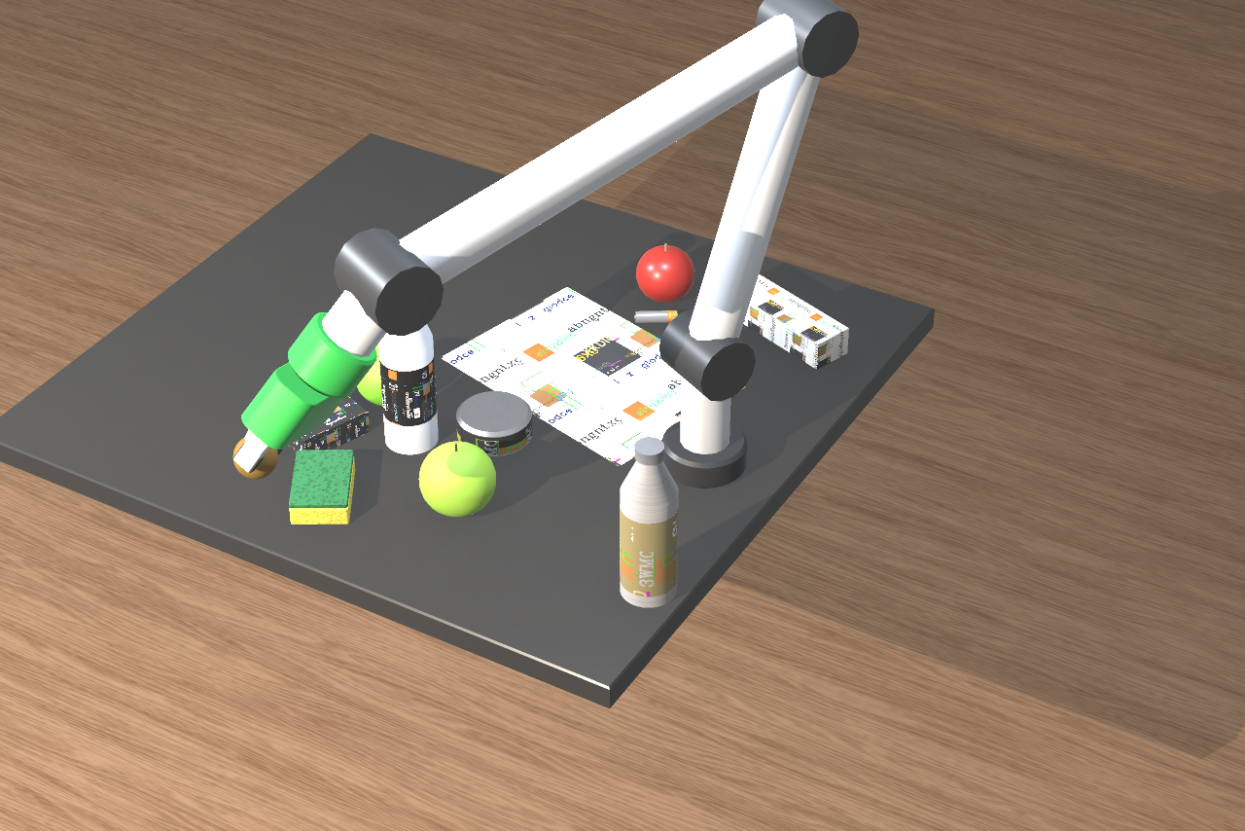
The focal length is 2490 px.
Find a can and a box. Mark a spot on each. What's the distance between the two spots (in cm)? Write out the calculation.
Can: pixel (495, 422), depth ≈ 278.3 cm
Box: pixel (796, 325), depth ≈ 293.1 cm
Gap in the image plane ≈ 36.4 cm
Depth gap = 293.1 − 278.3 = 14.8 cm
Total distance = √(gap in the image plane² + depth gap²) = √(36.4² + 14.8²) = 39.3 cm
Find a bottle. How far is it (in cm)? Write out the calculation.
Position in the image: (649, 528)
Edge pixels: (620, 522), (677, 522)
Apparent size = 677 − 620 = 57 px
True size ≈ 5.8 cm
Depth = focal length × true size / apparent size = 2490 × 5.8 / 57 = 253.4 cm
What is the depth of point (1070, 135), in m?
4.69
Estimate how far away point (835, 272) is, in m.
4.32
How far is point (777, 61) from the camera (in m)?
2.48
